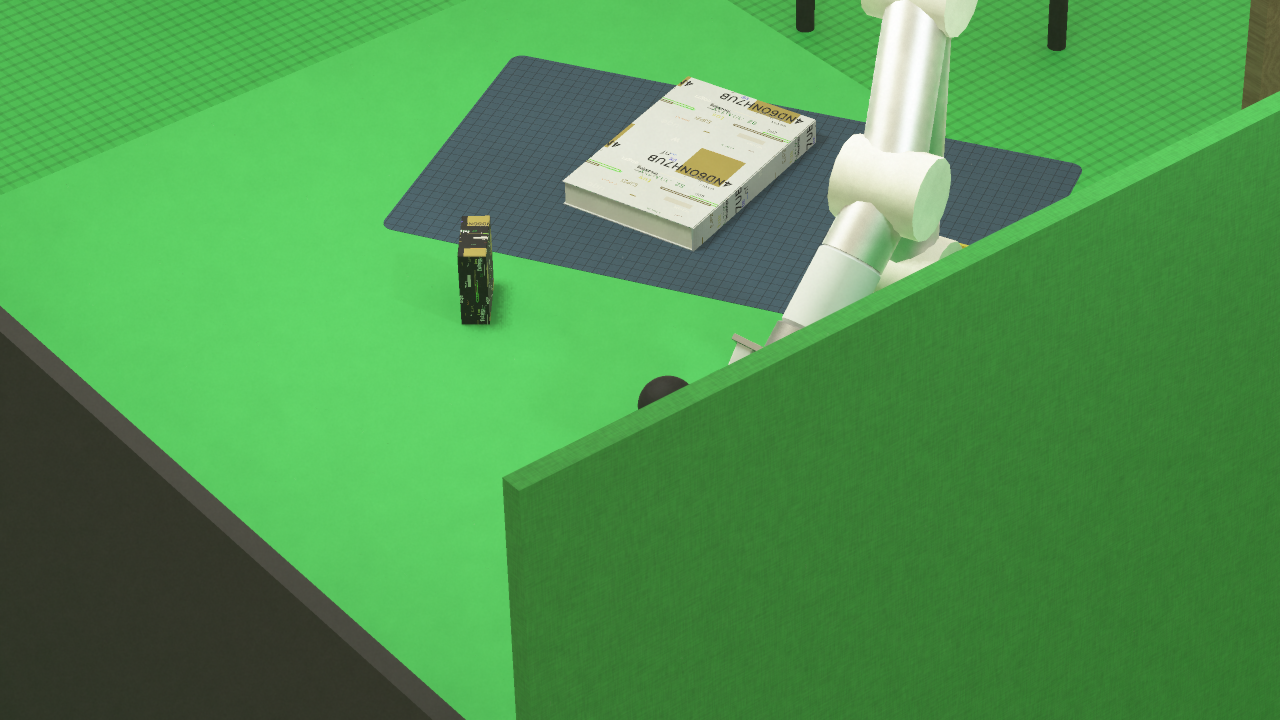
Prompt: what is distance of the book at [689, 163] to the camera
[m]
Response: In camera coordinates, the book at [689, 163] has a depth of 3.83 m.

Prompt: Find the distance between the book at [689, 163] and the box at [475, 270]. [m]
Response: Going straight from the book at [689, 163] to the box at [475, 270] covers 0.32 m.

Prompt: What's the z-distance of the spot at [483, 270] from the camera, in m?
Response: In camera coordinates, the spot at [483, 270] has a depth of 3.63 m.

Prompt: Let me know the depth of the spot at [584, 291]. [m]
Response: From where the picture was taken, the spot at [584, 291] is about 3.71 m away.

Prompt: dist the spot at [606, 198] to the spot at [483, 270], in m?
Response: Measured in 3D, the distance from the spot at [606, 198] to the spot at [483, 270] is 0.22 m.

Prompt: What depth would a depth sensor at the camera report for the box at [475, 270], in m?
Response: The estimated depth of the box at [475, 270] from the camera is 3.63 m.

